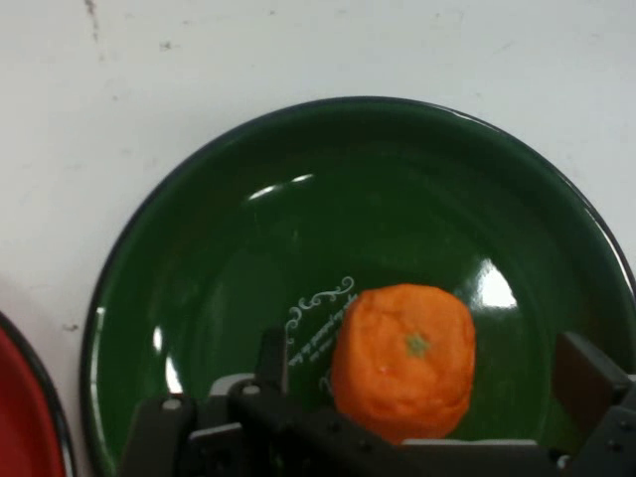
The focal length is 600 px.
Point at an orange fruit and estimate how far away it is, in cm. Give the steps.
Location: (403, 367)
Edge pixels: (333, 356), (474, 371)
Apparent size = √((474 - 333)² + (371 - 356)²) = 142 px
Physical size ≈ 5.3 cm
Distance = focal length · physical size / apparent size = 600 · 5.3 / 142 = 22.4 cm
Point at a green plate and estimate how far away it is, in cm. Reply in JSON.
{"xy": [328, 210], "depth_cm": 28.2}
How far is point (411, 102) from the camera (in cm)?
27.0
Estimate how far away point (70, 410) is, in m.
0.262
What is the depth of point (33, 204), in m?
0.303
